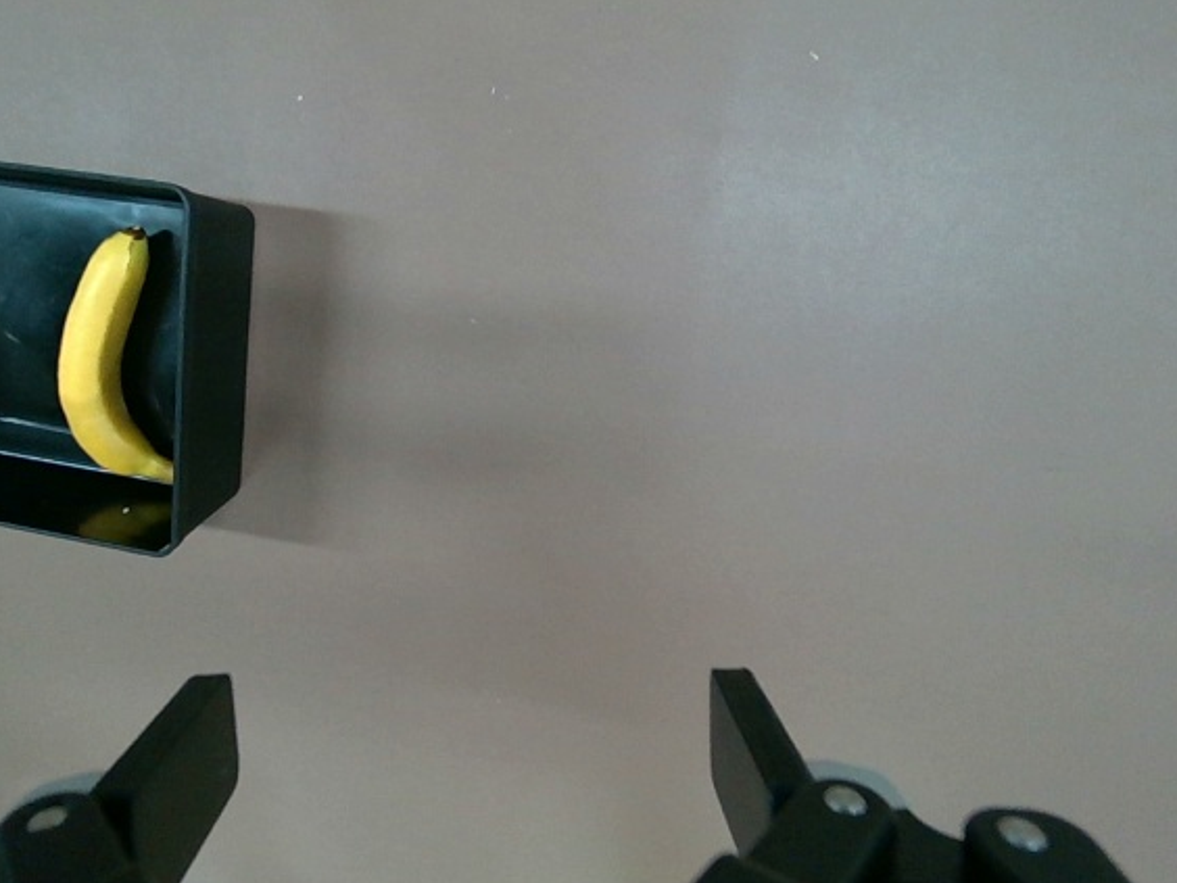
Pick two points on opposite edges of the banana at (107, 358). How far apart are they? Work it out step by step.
Actual size ≈ 16.1 cm
Edges: (95, 251), (120, 473)
Size in the image = √((120 - 95)² + (473 - 251)²) = 223 px
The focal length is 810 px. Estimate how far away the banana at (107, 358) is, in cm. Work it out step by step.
Distance from the camera = focal length · actual size / size in the image = 810 · 16.1 / 223 = 58.5 cm
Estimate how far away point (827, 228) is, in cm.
51.9
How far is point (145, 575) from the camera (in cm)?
65.3
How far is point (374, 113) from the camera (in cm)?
55.6
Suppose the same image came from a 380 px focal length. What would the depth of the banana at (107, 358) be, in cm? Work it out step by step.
Distance from the camera = focal length · actual size / size in the image = 380 · 16.1 / 223 = 27.4 cm
